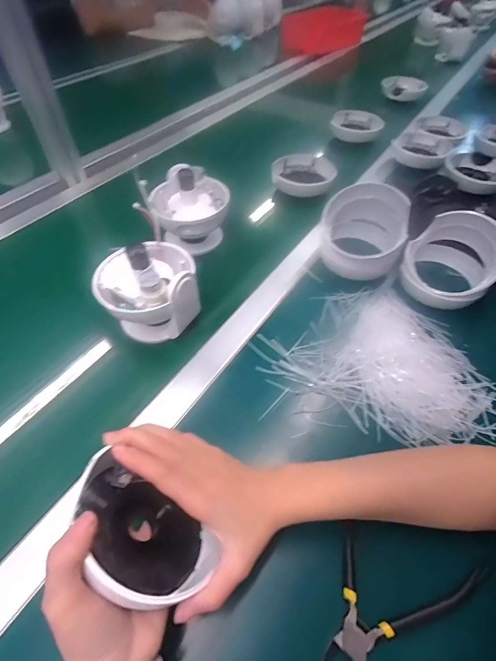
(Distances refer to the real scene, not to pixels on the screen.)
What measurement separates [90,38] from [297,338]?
1622 mm

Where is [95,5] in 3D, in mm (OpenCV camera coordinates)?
(-569, -1213, 1284)

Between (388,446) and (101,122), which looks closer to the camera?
(388,446)

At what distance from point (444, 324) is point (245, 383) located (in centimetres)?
28.7

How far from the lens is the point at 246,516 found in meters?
0.26

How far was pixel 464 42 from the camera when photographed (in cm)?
121.8

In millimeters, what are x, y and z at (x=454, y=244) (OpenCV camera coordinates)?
(315, -130, 524)

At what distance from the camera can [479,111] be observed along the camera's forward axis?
1042 millimetres

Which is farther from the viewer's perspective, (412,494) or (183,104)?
(183,104)

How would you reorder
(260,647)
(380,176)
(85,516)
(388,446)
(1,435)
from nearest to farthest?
1. (85,516)
2. (260,647)
3. (388,446)
4. (1,435)
5. (380,176)

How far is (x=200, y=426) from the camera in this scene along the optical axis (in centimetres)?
37.6

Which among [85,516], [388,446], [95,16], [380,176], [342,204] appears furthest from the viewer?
[95,16]

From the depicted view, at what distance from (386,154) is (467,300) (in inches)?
16.77

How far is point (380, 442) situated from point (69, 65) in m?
1.83

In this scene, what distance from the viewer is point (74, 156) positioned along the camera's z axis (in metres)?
0.64

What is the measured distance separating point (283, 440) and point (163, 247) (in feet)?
0.91

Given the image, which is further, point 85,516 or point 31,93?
point 31,93

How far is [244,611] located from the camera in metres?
0.28

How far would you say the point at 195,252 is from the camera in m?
0.57

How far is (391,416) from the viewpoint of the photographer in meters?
0.38

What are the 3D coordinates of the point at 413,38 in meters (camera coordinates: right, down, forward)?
(0.686, -1.207, 1.423)

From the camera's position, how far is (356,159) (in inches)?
32.27

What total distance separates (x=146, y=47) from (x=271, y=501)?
1741mm
